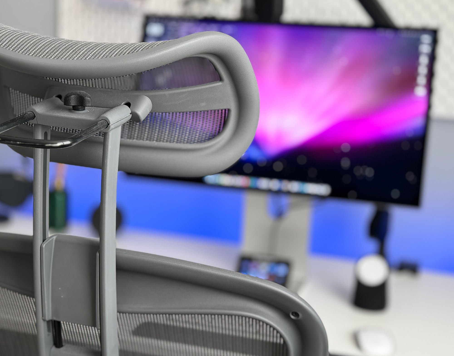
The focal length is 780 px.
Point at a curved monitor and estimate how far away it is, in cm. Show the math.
Location: (330, 107)
Edges: (146, 37), (423, 144)
Apparent size = √((423 − 146)² + (144 − 37)²) = 297 px
Real size ≈ 57.2 cm
Distance from the camera = focal length × real size ÷ apparent size = 780 × 57.2 ÷ 297 = 150.2 cm
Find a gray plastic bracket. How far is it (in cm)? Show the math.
Location: (109, 100)
Edges: (49, 88), (151, 108)
Apparent size = √((151 − 49)² + (108 − 88)²) = 104 px
Real size ≈ 13.0 cm
Distance from the camera = focal length × real size ÷ apparent size = 780 × 13.0 ÷ 104 = 97.5 cm
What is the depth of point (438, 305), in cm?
150.3
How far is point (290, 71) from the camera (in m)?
1.52
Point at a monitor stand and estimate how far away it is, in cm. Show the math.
Location: (278, 232)
Edges: (253, 190), (304, 278)
Apparent size = √((304 − 253)² + (278 − 190)²) = 102 px
Real size ≈ 21.2 cm
Distance from the camera = focal length × real size ÷ apparent size = 780 × 21.2 ÷ 102 = 162.1 cm
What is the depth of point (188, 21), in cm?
157.4
